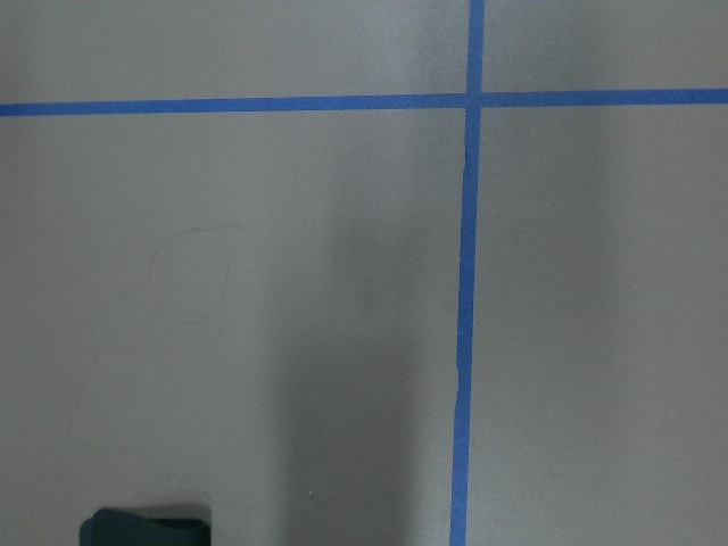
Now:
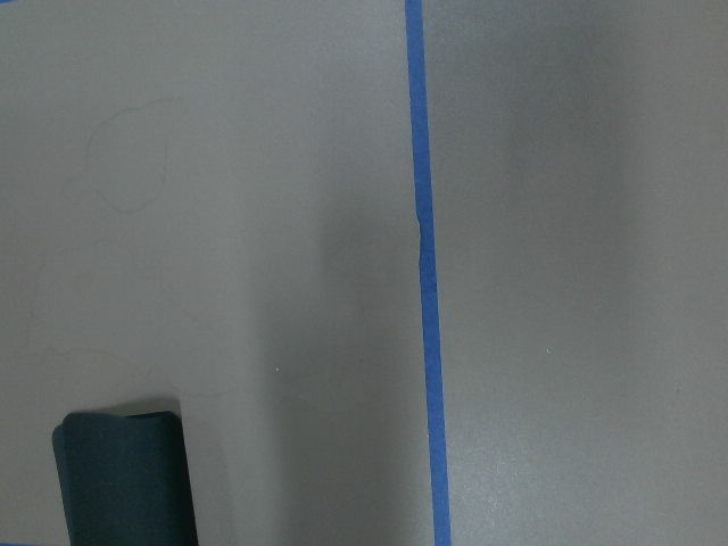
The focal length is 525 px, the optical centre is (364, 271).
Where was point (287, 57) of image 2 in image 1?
[351, 204]
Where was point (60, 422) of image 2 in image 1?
[91, 516]
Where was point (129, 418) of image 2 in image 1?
[160, 522]
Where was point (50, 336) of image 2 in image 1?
[92, 430]
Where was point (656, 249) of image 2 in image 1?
[674, 426]
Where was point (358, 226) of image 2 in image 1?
[401, 367]
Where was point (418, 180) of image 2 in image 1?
[460, 332]
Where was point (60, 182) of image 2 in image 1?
[123, 287]
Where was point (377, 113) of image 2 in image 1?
[428, 266]
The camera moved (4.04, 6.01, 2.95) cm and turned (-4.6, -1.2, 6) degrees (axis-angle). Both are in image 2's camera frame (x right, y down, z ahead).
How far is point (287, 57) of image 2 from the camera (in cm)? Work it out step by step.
Same point in image 1: (351, 204)
Lens distortion: small
Corrected for the turn = (351, 204) rotated by (4.6, 1.2, -6) degrees = (353, 162)
Parallax in y = 162 - 57 = 105 px
Pixels from centre = 162 - 271 = -109 px
Depth = (focal length * move down - pixels from centre * move ahead) / parallax = (525 * 6.01 - (-109) * 2.95) / 105 = (3155.25 - (-321.55)) / 105 = 3476.8 / 105 = 33.1 cm
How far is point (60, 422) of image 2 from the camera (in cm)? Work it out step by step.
Same point in image 1: (91, 516)
Lens distortion: small
Corrected for the turn = (91, 516) rotated by (4.6, 1.2, -6) degrees = (138, 489)
Parallax in x = 138 - 60 = 78 px
Pixels from centre = 138 - 364 = -226 px
Depth = (focal length * move right - pixels from centre * move ahead) / parallax = (525 * 4.04 - (-226) * 2.95) / 78 = (2121 - (-666.7)) / 78 = 2787.7 / 78 = 35.7 cm
